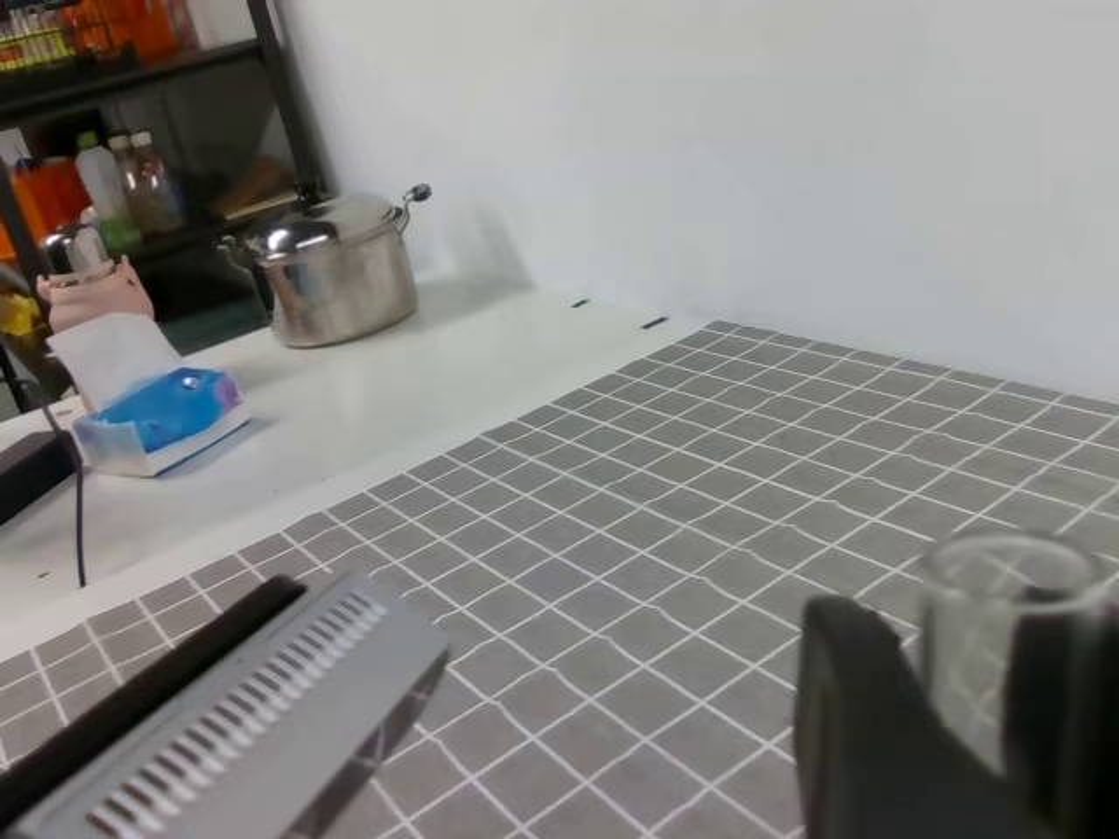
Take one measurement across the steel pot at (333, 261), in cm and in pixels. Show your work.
Physical size ≈ 18.3 cm
Edges: (334, 199), (365, 334)
Apparent size = sqrt((365 - 334)^2 + (334 - 199)^2) = 139 px
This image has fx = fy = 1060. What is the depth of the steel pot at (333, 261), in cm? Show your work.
Depth = focal length * physical size / apparent size = 1060 * 18.3 / 139 = 139.6 cm
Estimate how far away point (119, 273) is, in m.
1.363
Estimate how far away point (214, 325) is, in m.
1.775
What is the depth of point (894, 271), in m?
0.878
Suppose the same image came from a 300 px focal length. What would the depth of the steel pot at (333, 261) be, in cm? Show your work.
Depth = focal length * physical size / apparent size = 300 * 18.3 / 139 = 39.5 cm
